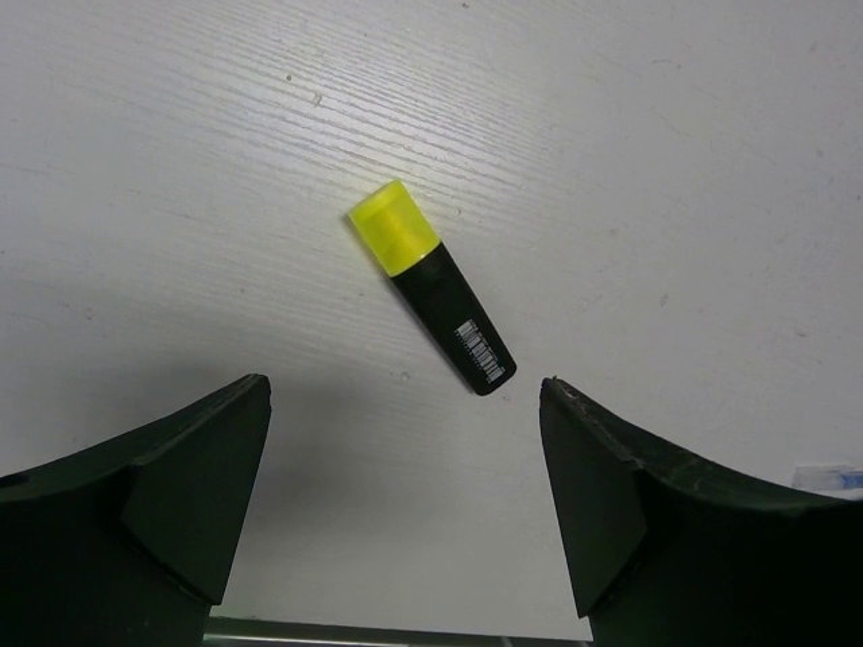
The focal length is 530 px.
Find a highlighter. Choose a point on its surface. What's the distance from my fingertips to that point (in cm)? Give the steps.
Where the fingertips would meet: at (402, 388), depth ≈ 14.9 cm
Highlighter: at (399, 236), depth ≈ 21.9 cm
Forward = object depth - fingertip depth = 21.9 - 14.9 = 7.0 cm
Right of the fingertips ≈ -0.4 cm
Down from the fingertips ≈ -5.5 cm
Total distance = sqrt(forward^2 + right^2 + down^2) = sqrt(7.0^2 + (-0.4)^2 + (-5.5)^2) = 8.9 cm
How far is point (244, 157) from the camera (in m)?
0.210
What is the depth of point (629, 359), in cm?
27.8
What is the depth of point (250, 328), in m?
0.224
